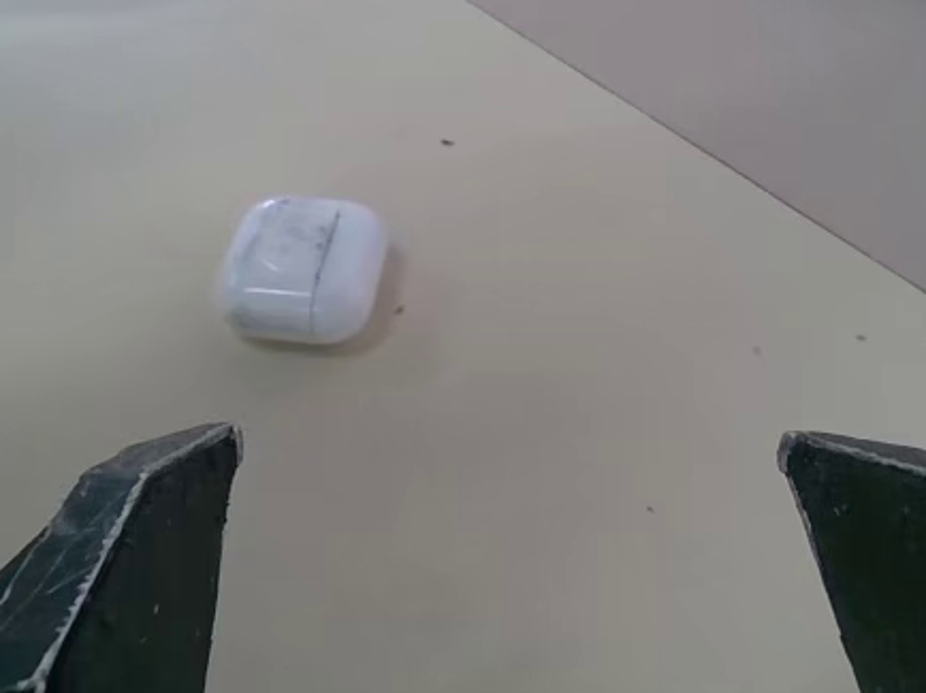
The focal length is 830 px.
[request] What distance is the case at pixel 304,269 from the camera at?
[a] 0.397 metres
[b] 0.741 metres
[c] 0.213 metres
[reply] c
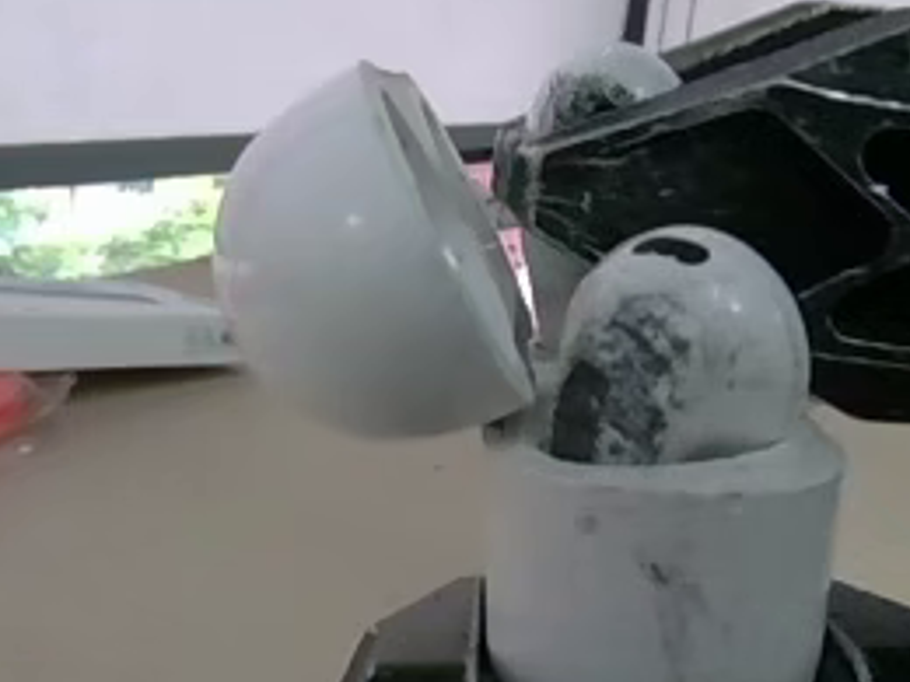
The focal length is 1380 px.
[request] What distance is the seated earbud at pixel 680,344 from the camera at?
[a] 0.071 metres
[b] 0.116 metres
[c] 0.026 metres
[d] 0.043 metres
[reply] a
